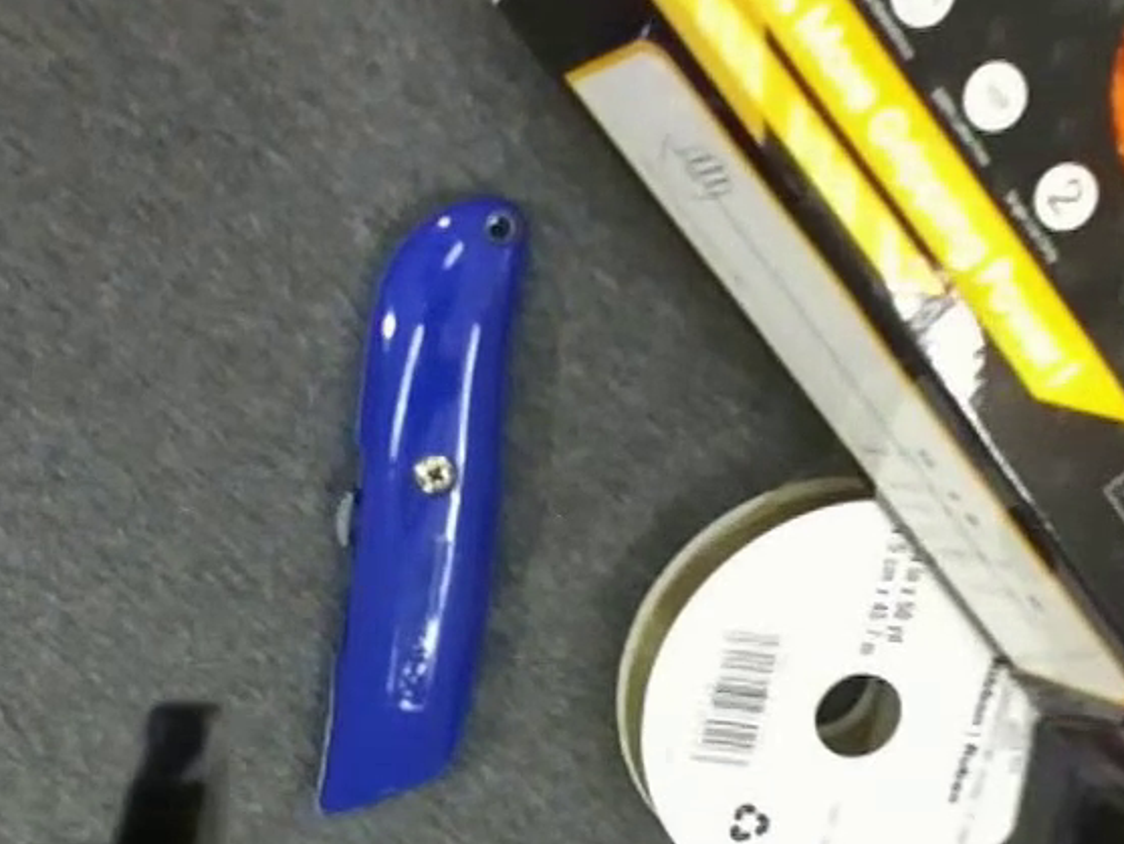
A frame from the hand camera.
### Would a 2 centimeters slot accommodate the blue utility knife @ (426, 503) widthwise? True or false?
False

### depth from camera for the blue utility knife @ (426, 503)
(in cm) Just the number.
32.0

